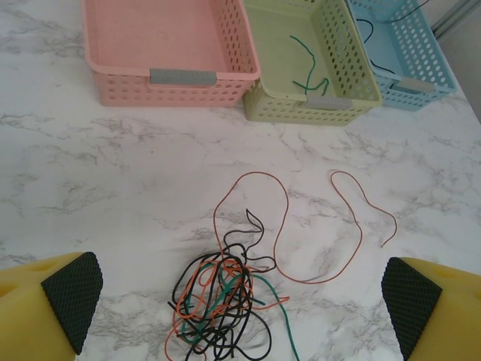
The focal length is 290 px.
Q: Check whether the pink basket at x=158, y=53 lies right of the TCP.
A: no
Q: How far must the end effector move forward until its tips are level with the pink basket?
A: about 41.2 centimetres
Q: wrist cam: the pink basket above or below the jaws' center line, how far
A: up 2.4 centimetres
